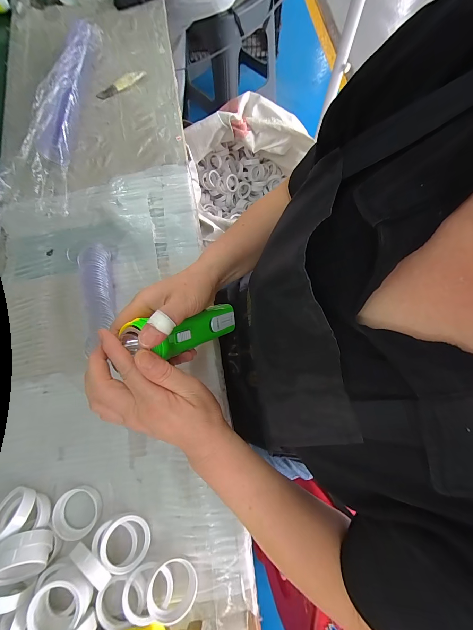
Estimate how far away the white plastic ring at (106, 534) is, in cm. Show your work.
Endpoints: (121, 516), (121, 575)
True size: about 6.8 cm
Apparent size = 575 - 516 = 59 px
Focal length: about 270 px
Distance from the camera = focal length * true size / apparent size = 270 * 6.8 / 59 = 31.1 cm
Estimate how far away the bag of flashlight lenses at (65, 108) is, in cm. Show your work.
Endpoints: (80, 20), (38, 197)
True size: about 28.8 cm
Apparent size = sqrt((80 - 38)^2 + (197 - 20)^2) = 182 px
Distance from the camera = focal length * true size / apparent size = 270 * 28.8 / 182 = 42.7 cm
